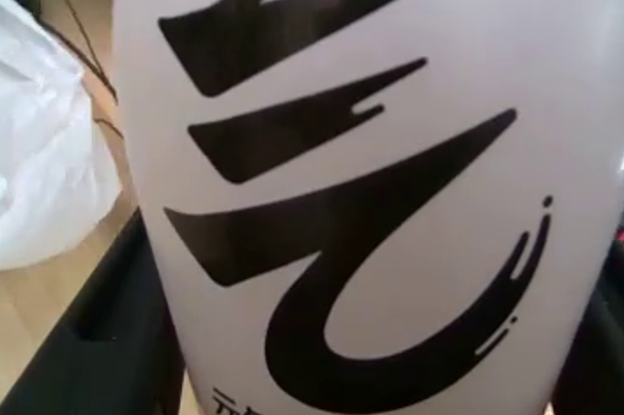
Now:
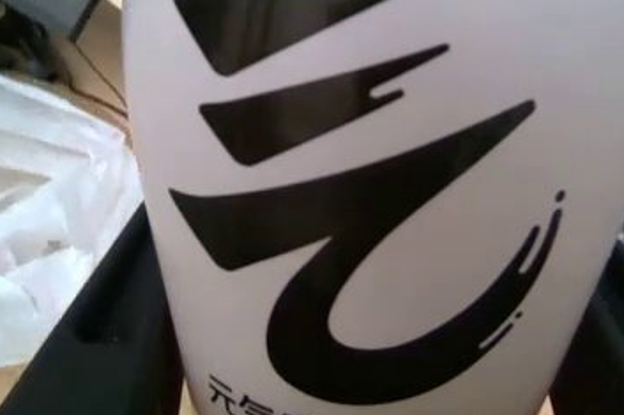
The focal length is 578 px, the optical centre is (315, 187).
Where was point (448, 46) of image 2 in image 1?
moved
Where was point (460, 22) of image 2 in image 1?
moved
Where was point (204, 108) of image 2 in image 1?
moved
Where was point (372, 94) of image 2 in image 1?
moved
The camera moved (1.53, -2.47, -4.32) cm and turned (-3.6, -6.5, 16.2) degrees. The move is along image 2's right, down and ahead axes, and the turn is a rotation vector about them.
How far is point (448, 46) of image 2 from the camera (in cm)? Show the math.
Same point in image 1: it moved, so can't triangulate
Depth by eye ≈ 5.6 cm
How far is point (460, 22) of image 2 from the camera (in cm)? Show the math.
Same point in image 1: it moved, so can't triangulate
Depth by eye ≈ 5.5 cm
